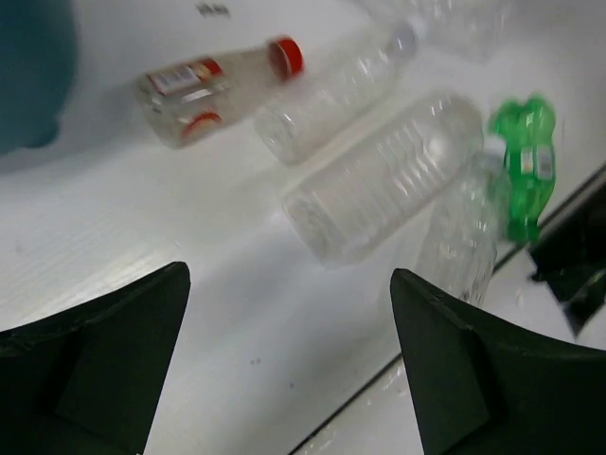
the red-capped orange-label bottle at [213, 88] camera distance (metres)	0.33
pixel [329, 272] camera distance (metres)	0.36
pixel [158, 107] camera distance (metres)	0.31
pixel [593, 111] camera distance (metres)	0.50
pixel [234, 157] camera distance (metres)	0.35
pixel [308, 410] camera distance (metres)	0.33
